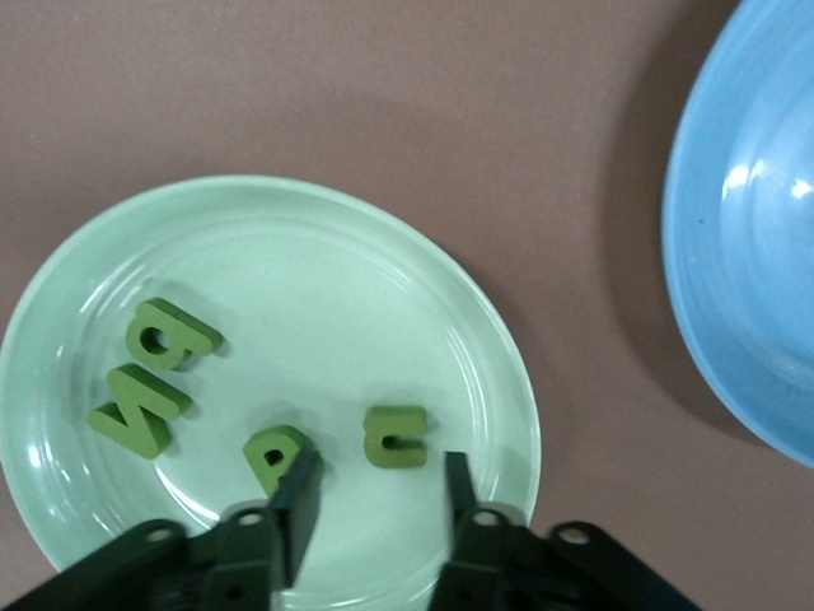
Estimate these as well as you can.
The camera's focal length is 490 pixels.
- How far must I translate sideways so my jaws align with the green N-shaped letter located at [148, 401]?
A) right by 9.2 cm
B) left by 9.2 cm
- B)
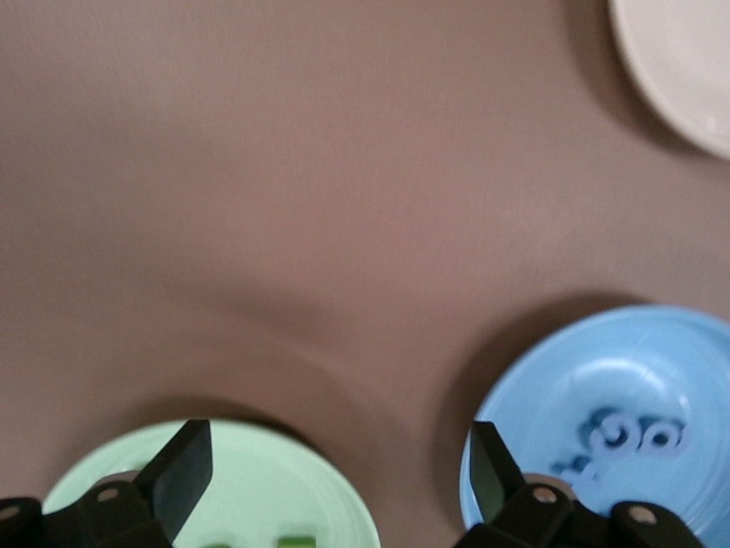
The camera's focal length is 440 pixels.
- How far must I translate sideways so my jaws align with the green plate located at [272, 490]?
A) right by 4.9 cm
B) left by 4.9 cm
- B)
